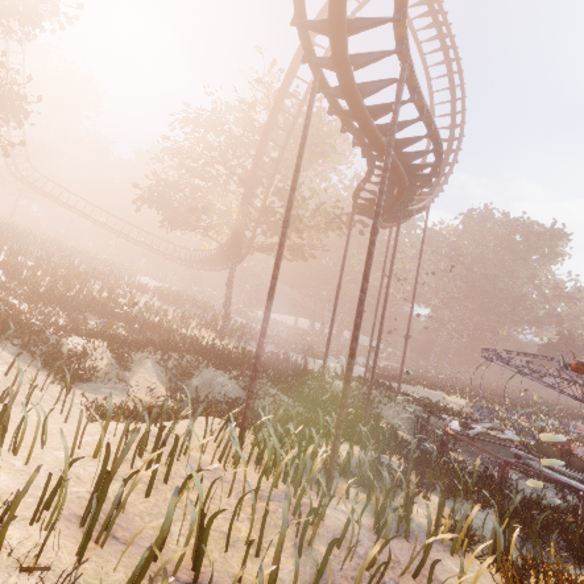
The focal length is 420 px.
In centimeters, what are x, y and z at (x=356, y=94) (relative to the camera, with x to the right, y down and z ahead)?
(143, -451, 949)

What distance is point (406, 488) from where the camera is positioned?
9.59 m

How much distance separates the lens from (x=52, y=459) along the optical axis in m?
6.38

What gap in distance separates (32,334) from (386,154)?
39.5ft

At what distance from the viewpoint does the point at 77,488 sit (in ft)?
19.1

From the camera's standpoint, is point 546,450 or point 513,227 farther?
point 513,227

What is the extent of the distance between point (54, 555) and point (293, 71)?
2277cm

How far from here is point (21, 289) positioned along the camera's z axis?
1886 centimetres

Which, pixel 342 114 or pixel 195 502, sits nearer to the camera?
pixel 195 502

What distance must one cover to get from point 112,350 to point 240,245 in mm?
16853

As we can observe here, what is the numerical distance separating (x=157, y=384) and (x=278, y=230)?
1661cm

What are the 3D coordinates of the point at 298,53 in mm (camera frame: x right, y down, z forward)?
(283, -12403, 21176)

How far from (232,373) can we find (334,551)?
38.0 feet

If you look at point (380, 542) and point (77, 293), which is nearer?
point (380, 542)

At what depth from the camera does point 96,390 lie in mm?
12787

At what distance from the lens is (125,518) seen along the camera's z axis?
5.66 meters

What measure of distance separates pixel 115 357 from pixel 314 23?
471 inches

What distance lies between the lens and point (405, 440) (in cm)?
1781

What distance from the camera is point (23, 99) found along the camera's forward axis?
743 inches

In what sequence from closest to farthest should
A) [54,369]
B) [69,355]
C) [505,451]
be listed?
1. [54,369]
2. [69,355]
3. [505,451]

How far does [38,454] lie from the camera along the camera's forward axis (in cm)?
646

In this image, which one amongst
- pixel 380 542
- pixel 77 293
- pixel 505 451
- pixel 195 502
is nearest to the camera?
pixel 380 542

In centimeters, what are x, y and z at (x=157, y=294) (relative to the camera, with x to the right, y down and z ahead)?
(-1267, 17, 3831)
